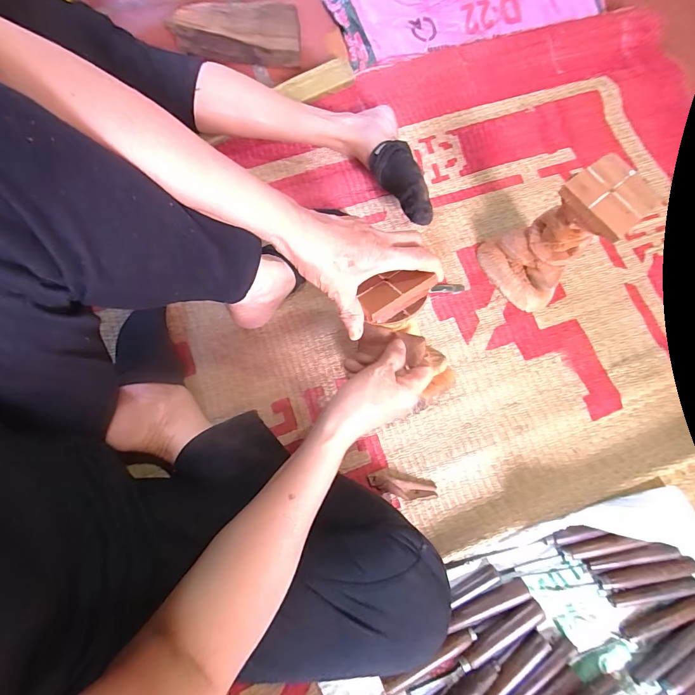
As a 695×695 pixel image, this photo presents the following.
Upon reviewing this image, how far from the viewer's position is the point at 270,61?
623mm

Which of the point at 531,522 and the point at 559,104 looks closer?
the point at 531,522

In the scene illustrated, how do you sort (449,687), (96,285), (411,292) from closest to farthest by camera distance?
(96,285)
(411,292)
(449,687)

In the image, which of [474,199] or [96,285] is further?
[474,199]

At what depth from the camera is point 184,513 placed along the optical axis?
366 millimetres

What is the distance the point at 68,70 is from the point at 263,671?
472mm

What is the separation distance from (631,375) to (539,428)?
0.149 meters

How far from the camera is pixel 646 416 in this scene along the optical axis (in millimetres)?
505

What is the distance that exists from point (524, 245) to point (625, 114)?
0.347 meters

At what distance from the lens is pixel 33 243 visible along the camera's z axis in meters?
0.178

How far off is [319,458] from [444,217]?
1.351 feet

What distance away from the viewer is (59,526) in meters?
0.264

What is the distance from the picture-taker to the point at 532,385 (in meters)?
0.517

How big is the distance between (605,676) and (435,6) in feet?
3.199

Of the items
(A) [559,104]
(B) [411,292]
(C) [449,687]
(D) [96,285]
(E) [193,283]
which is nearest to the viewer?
(D) [96,285]

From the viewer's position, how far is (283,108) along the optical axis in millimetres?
542

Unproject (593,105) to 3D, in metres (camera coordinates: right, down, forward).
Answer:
(0.390, -0.384, 0.611)

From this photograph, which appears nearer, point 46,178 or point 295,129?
point 46,178

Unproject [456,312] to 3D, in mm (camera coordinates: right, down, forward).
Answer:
(154, -49, 542)

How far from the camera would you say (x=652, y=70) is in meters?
0.630

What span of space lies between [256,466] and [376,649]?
0.199 m

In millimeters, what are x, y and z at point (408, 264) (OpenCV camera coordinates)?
(56, -76, 352)

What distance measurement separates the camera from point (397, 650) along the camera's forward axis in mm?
336
